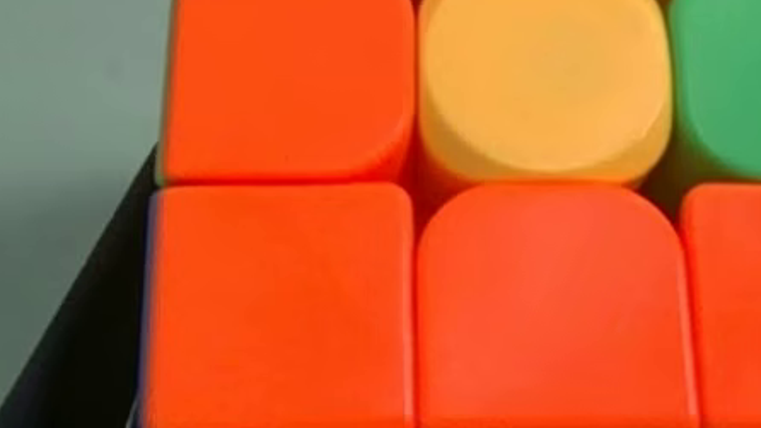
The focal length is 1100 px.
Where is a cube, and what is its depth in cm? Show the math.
Location: (550, 79)
Edge pixels: (418, 74), (670, 65)
Size in the image = sqrt((670 - 418)**2 + (74 - 65)**2) = 252 px
Actual size ~ 2.0 cm
Distance = focal length * actual size / size in the image = 1100 * 2.0 / 252 = 8.7 cm
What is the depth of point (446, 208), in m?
0.082
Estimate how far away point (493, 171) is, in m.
0.083
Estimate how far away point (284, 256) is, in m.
0.081
